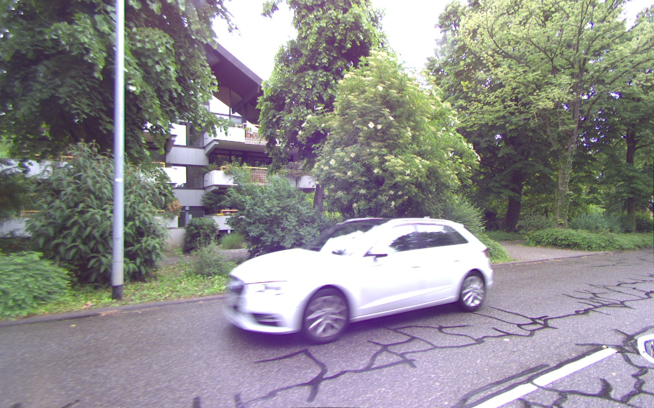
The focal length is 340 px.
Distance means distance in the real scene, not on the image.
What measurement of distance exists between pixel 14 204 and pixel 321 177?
11.3 metres

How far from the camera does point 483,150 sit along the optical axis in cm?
2541

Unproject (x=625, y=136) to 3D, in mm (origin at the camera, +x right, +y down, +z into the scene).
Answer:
(18738, -4290, 21210)

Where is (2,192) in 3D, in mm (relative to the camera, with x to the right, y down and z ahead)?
(-11003, -435, 11268)

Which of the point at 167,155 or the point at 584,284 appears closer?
the point at 584,284

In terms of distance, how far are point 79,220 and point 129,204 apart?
2.92 feet

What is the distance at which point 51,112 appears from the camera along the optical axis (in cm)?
1042

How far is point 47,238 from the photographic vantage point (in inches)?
240

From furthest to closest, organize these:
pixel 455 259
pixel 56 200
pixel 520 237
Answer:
pixel 520 237 → pixel 56 200 → pixel 455 259

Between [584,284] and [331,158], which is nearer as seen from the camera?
[584,284]

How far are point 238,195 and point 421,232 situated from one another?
5.76m

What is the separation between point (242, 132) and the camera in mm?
21903

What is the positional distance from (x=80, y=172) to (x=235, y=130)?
15786 millimetres

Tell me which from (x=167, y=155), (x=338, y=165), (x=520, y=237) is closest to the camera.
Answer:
(x=338, y=165)

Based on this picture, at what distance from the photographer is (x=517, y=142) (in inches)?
887

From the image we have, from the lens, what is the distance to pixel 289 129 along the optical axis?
1351 cm

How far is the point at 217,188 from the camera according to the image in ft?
79.6

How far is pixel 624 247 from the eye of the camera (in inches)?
605

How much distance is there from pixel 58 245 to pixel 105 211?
96 centimetres

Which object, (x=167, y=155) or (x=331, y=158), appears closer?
(x=331, y=158)

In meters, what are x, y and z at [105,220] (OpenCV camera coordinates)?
(-4.19, 0.25, 6.26)

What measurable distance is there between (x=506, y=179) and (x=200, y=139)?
67.7 feet

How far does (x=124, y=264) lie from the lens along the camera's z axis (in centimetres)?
658
